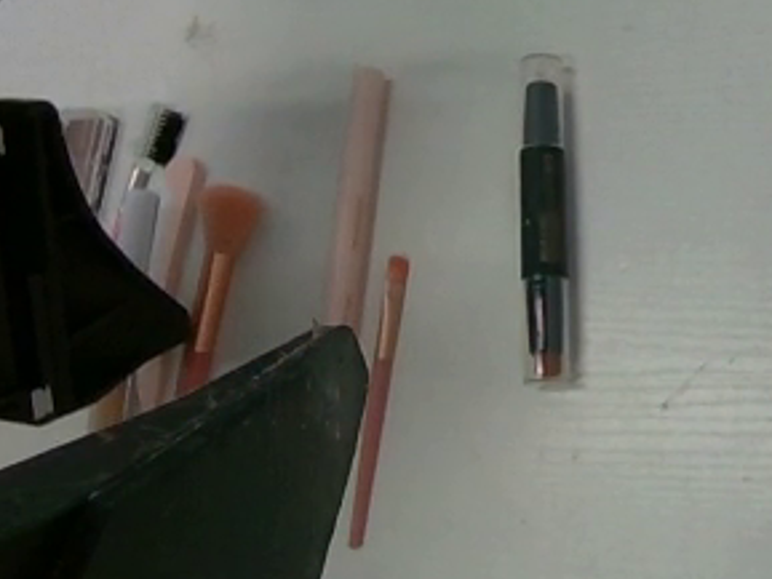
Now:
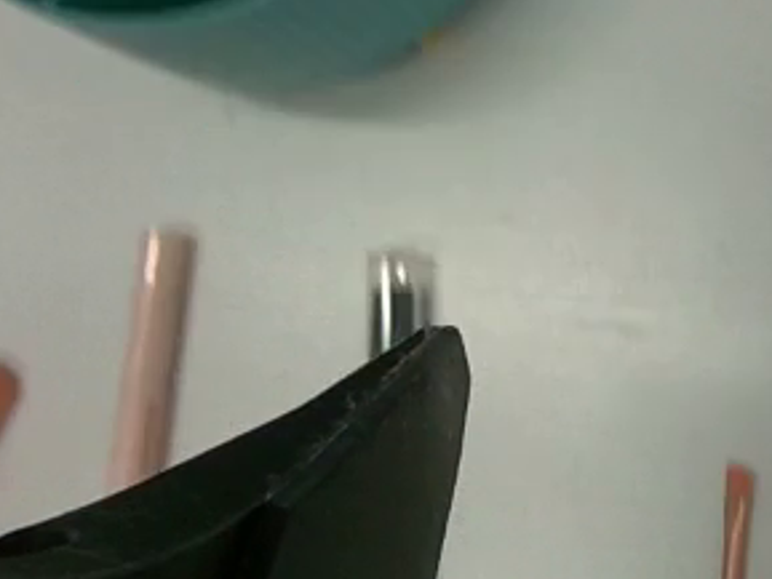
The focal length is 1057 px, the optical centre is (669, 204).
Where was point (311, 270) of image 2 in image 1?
[478, 87]
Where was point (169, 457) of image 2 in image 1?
[373, 242]
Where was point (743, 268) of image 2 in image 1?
out of view
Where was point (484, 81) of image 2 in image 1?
out of view
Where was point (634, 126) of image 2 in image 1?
out of view
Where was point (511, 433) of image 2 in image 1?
[638, 189]
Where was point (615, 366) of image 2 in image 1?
[721, 125]
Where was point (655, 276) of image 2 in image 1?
[751, 50]
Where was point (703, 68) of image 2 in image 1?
out of view
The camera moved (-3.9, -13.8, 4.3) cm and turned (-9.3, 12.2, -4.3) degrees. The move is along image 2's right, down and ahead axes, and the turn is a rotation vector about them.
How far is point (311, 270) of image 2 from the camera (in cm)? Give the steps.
Same point in image 1: (478, 87)
Lens distortion: small
Corrected for the turn = (478, 87) rotated by (9.3, -12.2, 4.3) degrees = (238, -130)
Shift in y = -130 - 270 = -400 px
Pixels from centre = -130 - 204 = -334 px
Depth = (focal length · move down - pixels from centre · move ahead) / shift = (1057 · (-13.8) - (-334) · 4.3) / (-400) = (-14586.6 - (-1436.2)) / (-400) = -13150.4 / (-400) = 32.9 cm
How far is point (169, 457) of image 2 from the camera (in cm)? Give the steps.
Same point in image 1: (373, 242)
Lens distortion: small
Corrected for the turn = (373, 242) rotated by (9.3, -12.2, 4.3) degrees = (111, 31)
Shift in y = 31 - 457 = -426 px
Pixels from centre = 31 - 204 = -173 px
Depth = (focal length · move down - pixels from centre · move ahead) / shift = (1057 · (-13.8) - (-173) · 4.3) / (-426) = (-14586.6 - (-743.9)) / (-426) = -13842.7 / (-426) = 32.5 cm
